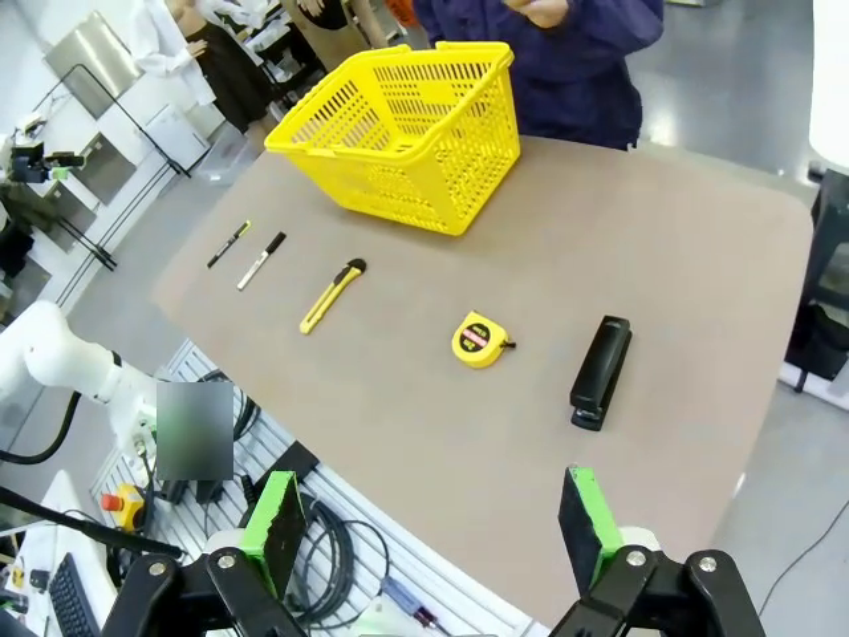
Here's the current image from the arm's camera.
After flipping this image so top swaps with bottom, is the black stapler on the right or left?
Right
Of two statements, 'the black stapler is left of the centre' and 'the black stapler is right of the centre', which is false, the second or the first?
The first
